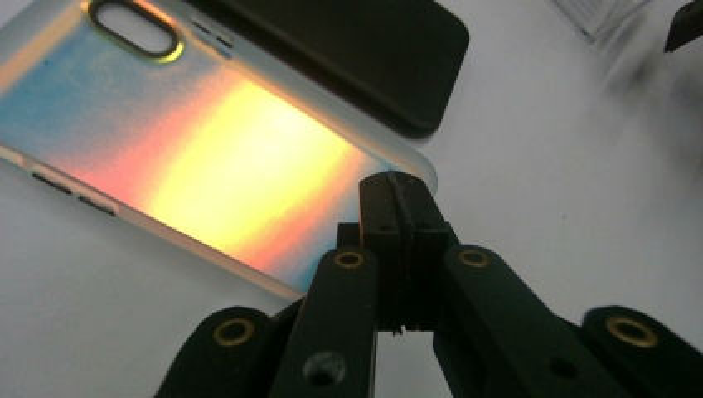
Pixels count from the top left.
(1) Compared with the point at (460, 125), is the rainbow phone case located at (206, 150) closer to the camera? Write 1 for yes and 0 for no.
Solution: 1
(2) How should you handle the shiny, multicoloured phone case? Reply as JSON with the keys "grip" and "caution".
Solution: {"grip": "hold it gently by its side edges", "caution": "avoid squeezing hard or scraping the shiny back"}
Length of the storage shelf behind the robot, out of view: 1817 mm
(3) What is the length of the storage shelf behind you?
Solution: The storage shelf behind me is 1817 mm long.
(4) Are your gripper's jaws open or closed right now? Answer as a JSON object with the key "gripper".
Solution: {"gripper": "closed"}
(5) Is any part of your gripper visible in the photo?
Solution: Yes, my black gripper is visible at the bottom of the photo.
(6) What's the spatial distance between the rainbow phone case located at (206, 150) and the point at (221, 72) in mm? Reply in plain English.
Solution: As the crow flies, the rainbow phone case located at (206, 150) to the point at (221, 72) is 33mm.
